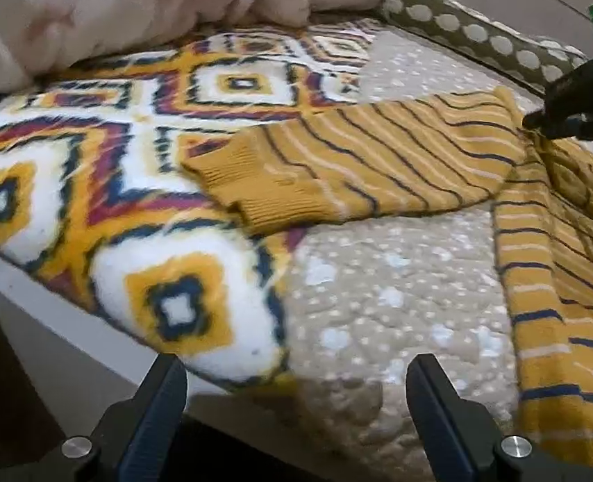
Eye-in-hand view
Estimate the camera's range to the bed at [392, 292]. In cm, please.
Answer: The depth is 20.0cm.
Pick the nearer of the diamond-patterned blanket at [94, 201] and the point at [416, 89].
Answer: The diamond-patterned blanket at [94, 201], it seems.
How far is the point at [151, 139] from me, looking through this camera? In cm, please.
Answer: About 26.5cm from the camera.
